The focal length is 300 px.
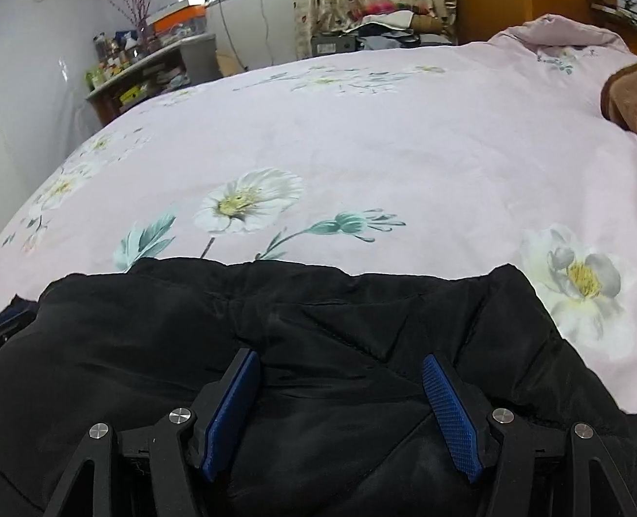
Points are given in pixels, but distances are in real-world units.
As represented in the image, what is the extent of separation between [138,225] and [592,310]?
0.41 meters

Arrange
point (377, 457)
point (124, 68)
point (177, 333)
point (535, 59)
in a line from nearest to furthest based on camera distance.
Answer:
1. point (377, 457)
2. point (177, 333)
3. point (535, 59)
4. point (124, 68)

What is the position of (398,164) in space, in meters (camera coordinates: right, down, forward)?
(0.070, -0.085, 0.255)

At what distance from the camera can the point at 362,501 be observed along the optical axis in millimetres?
70

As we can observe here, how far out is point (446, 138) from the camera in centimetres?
27.9

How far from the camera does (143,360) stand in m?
0.12

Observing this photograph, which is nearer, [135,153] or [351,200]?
[351,200]

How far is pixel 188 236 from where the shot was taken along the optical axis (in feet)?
0.82

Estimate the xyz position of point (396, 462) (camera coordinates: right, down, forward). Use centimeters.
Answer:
(2.5, 6.6, 7.9)

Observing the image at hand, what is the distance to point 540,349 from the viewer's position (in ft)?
0.31

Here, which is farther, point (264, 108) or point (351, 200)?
point (264, 108)

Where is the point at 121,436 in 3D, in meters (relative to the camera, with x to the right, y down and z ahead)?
(-0.059, 0.050, 0.062)

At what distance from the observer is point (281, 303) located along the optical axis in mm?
136

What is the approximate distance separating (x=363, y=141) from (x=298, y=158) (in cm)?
7.0

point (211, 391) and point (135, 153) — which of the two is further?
point (135, 153)

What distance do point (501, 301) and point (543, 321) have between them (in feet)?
0.08

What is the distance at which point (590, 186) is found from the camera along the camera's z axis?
0.635ft

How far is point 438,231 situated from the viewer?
0.630 feet

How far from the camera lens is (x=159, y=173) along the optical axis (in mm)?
365

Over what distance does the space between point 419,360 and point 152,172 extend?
0.42 m

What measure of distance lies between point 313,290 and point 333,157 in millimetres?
187

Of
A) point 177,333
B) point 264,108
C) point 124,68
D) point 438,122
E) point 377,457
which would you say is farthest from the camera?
point 124,68
